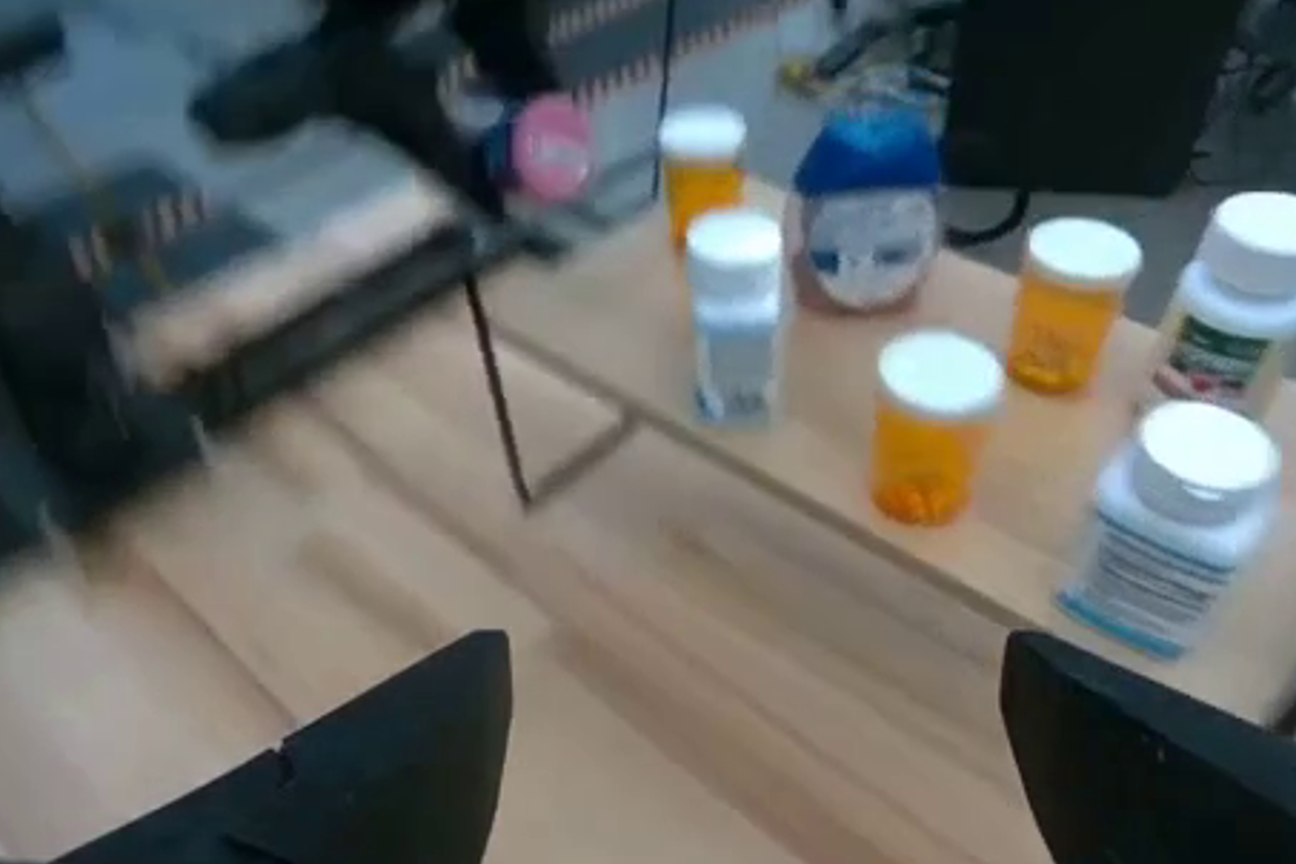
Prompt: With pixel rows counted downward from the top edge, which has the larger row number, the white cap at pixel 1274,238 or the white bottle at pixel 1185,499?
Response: the white bottle

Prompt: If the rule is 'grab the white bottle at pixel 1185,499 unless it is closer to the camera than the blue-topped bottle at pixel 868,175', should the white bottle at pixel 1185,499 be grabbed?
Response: no

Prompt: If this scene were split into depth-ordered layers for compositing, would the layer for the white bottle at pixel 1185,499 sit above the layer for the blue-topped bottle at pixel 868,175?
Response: yes

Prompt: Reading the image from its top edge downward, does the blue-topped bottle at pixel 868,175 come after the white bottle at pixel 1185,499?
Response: no

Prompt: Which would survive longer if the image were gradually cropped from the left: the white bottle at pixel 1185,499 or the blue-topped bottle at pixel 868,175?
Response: the white bottle

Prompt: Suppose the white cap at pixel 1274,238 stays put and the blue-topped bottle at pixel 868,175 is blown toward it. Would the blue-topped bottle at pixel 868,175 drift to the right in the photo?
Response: yes

